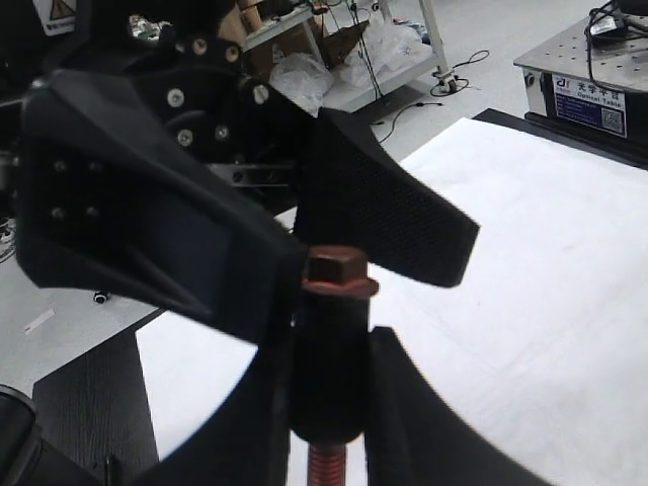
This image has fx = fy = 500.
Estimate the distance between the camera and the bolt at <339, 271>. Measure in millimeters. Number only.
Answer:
105
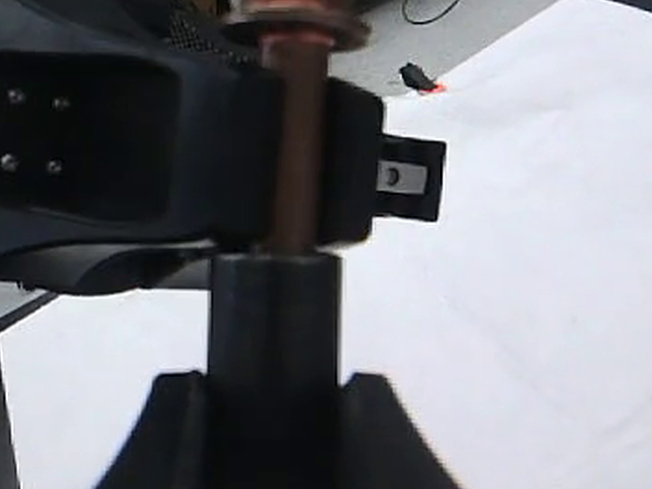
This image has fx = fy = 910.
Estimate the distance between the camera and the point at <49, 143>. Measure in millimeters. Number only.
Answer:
145
